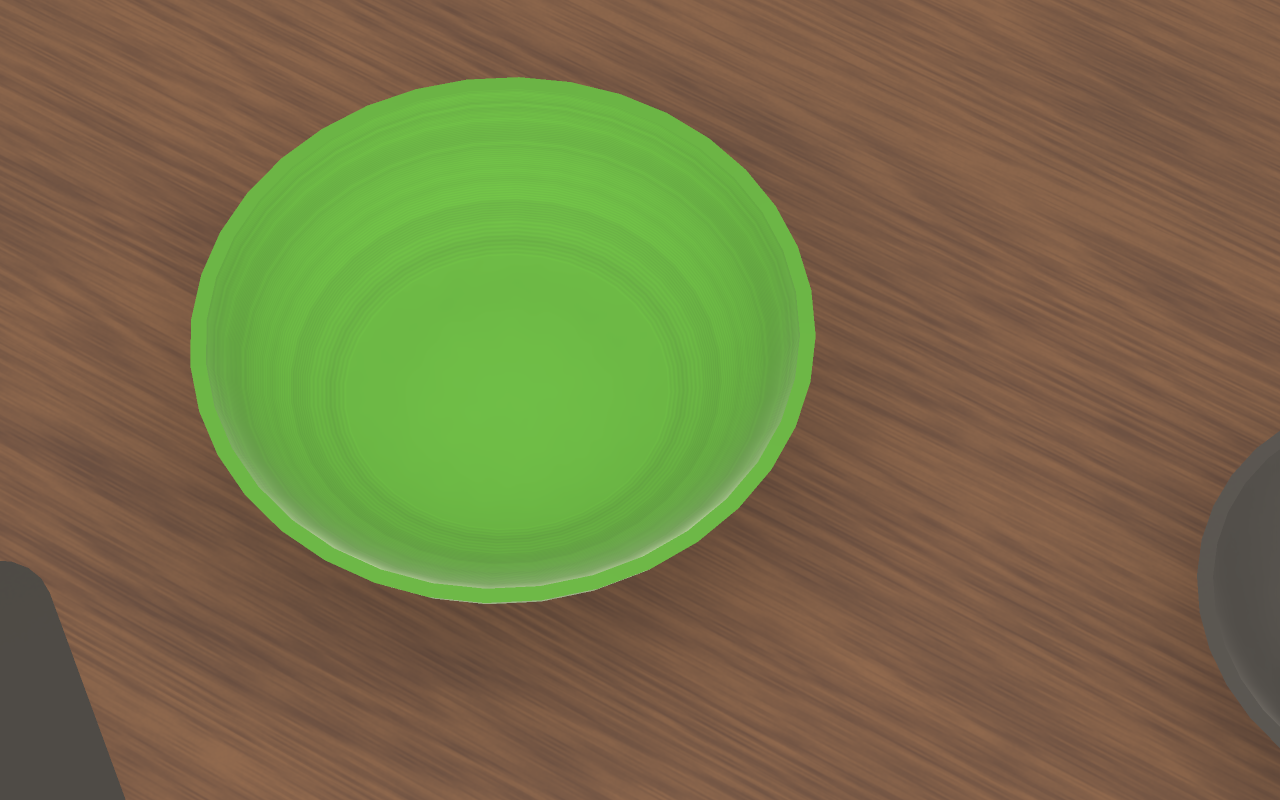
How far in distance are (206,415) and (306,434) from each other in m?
0.03

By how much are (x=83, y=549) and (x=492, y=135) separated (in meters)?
0.12

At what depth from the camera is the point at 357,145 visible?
697 mm

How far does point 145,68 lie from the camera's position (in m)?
0.74

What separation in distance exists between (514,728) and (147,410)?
0.336 feet

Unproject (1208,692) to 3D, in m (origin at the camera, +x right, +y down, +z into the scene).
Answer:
(0.107, 0.055, 0.657)

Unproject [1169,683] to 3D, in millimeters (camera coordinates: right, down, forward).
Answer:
(100, 54, 658)

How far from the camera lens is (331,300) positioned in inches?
27.40

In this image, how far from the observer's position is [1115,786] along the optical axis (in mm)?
647

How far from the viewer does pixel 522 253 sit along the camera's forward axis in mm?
705

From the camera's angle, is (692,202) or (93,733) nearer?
(93,733)

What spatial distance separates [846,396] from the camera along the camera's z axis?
0.69 meters

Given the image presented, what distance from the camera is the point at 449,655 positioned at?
0.66 metres

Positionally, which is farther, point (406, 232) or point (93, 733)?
point (406, 232)

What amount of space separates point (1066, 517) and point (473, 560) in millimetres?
116

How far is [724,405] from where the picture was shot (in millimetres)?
680

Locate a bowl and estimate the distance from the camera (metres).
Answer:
[502,340], 0.695 metres
